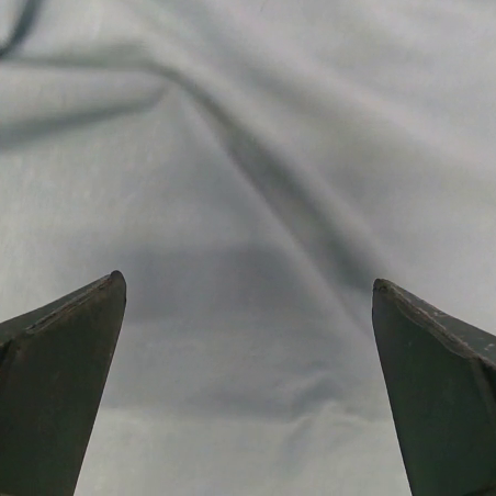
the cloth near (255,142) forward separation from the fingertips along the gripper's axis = 7.4 cm.
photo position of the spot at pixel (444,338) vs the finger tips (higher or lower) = Lower.
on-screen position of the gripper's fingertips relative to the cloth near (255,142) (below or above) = Below.
